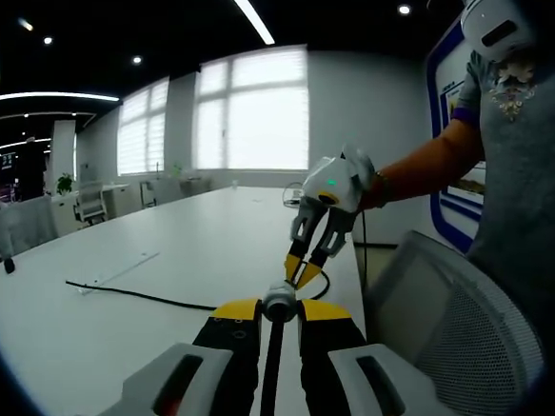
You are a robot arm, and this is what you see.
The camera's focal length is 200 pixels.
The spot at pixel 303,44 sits 1.96 m from the camera.
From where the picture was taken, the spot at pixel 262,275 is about 0.47 m away.
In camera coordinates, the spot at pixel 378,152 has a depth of 2.09 m.
